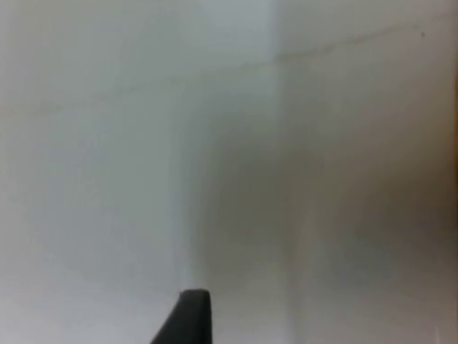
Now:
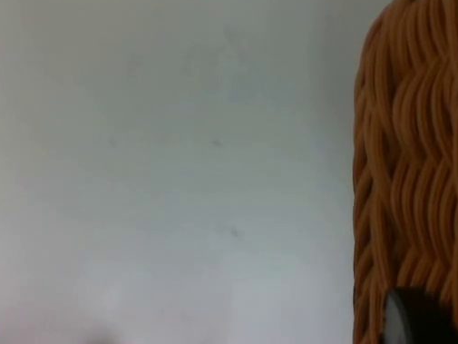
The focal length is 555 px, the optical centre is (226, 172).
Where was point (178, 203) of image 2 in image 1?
out of view
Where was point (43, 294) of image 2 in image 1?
out of view
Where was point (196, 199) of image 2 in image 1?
out of view
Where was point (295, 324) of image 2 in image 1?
out of view
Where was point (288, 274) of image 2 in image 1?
out of view
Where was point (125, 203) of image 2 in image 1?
out of view
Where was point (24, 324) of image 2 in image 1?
out of view
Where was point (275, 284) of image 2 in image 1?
out of view
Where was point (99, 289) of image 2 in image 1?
out of view
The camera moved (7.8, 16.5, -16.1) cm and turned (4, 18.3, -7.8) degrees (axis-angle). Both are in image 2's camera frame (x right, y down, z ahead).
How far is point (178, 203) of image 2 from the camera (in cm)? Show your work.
Match in image 1: out of view, so can't triangulate
Depth: about 33.6 cm
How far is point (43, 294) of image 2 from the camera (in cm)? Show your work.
Match in image 1: out of view, so can't triangulate
Depth: about 30.5 cm
